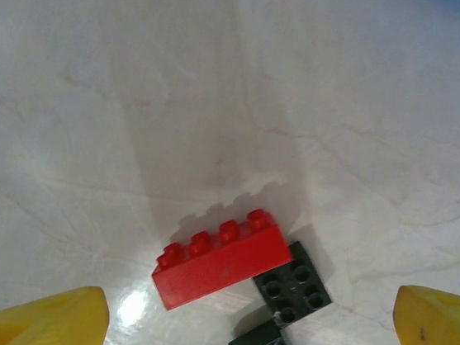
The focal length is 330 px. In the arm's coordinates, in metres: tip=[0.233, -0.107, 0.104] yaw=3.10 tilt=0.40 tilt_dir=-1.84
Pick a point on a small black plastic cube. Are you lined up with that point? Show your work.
Small black plastic cube: pixel (293, 291)
Spot straight below the gripper: (236, 250)
Error right in the image ~ 0.029 m
Error up in the image ~ -0.026 m
Image right, in the arm's axes = (cos(yaw), sin(yaw)) = (cos(3.10), sin(3.10)) = (-0.999, 0.042)
Image up, in the arm's axes = (-sin(yaw), cos(yaw)) = (-0.042, -0.999)
Move = error right * image right + error up * image up = 0.029 * (-0.999, 0.042) + (-0.026) * (-0.042, -0.999) = (-0.028, 0.027) m
Goal = tip + move = (0.233, -0.107) + (-0.028, 0.027) = (0.205, -0.080) m
Length of the move = sqrt((-0.028)**2 + 0.027**2) = 0.039 m
Lined up (within 0.02 m)? 0.039 >= 0.02, so no
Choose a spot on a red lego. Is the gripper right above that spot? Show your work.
Red lego: pixel (247, 248)
Spot straight below the gripper: (236, 250)
Error right in the image ~ 0.005 m
Error up in the image ~ 0.000 m
Image right, in the arm's axes = (cos(yaw), sin(yaw)) = (cos(3.10), sin(3.10)) = (-0.999, 0.042)
Image up, in the arm's axes = (-sin(yaw), cos(yaw)) = (-0.042, -0.999)
Move = error right * image right + error up * image up = 0.005 * (-0.999, 0.042) + 0.000 * (-0.042, -0.999) = (-0.005, 0.000) m
Goal = tip + move = (0.233, -0.107) + (-0.005, 0.000) = (0.228, -0.107) m
Length of the move = sqrt((-0.005)**2 + 0.000**2) = 0.005 m
Lined up (within 0.02 m)? 0.005 < 0.02, so yes
